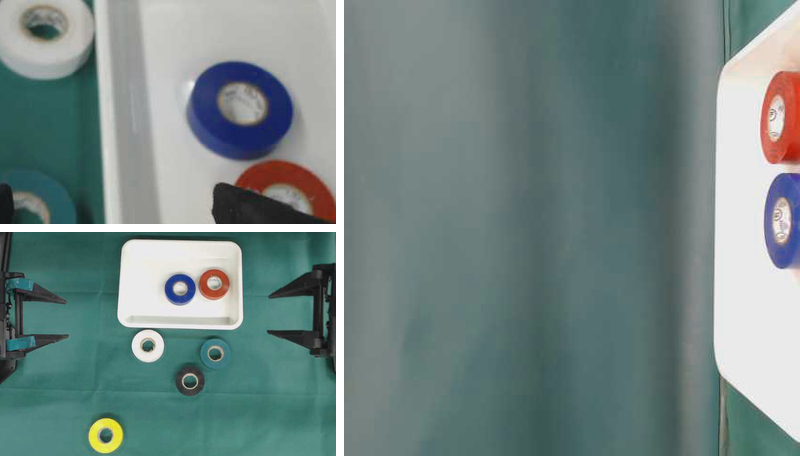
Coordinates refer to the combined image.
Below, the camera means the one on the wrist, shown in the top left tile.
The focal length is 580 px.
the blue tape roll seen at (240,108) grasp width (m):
0.071
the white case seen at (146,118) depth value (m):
0.426
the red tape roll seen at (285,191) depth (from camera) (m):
0.391
